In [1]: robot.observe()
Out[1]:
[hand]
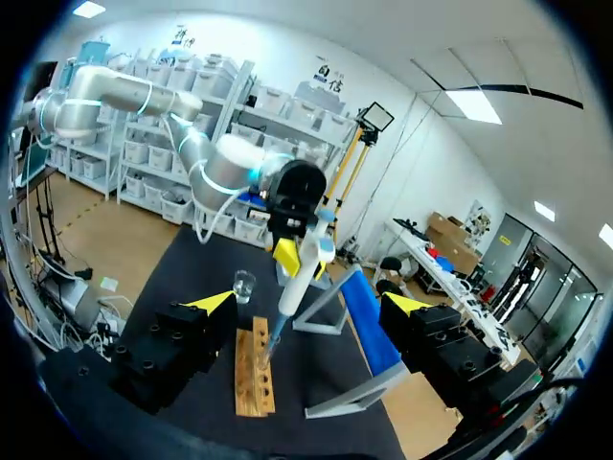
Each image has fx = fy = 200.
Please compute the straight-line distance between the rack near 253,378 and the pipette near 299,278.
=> Just about 27 centimeters.
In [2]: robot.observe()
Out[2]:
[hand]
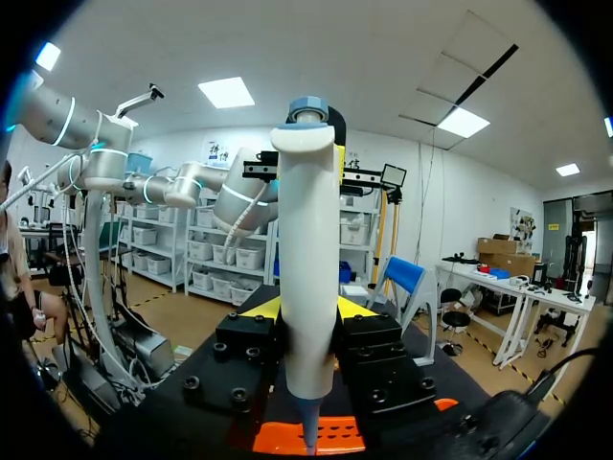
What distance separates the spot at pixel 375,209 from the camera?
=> I'd estimate 222 centimeters.
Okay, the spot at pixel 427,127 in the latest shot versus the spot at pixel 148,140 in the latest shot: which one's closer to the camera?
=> Pretty sure it's the spot at pixel 427,127 in the latest shot.
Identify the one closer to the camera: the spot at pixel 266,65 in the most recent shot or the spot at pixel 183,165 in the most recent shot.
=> The spot at pixel 183,165 in the most recent shot sits closer.
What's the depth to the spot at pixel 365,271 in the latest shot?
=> Roughly 260 centimeters from the viewpoint.
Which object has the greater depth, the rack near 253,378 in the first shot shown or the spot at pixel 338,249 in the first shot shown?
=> That's the spot at pixel 338,249 in the first shot shown.
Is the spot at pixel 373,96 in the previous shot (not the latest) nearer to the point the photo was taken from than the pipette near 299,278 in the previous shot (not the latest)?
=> no
